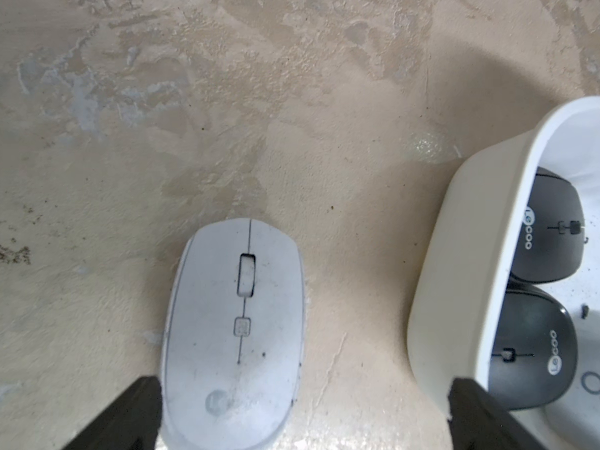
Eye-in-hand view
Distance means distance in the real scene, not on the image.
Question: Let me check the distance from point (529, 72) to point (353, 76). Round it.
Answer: My estimate is 13 centimeters.

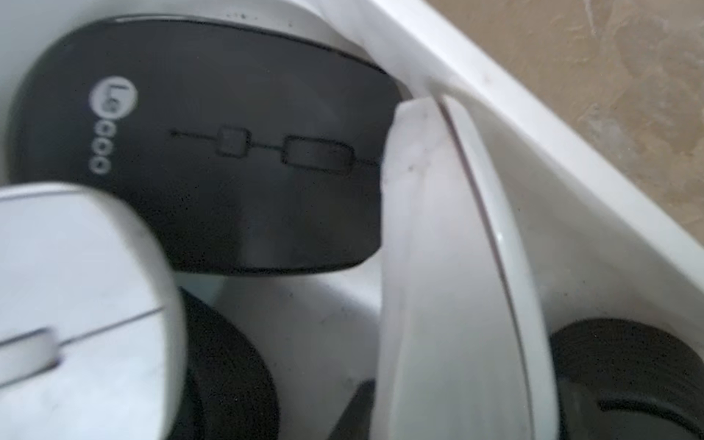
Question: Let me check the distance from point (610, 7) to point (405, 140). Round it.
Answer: My estimate is 9 centimeters.

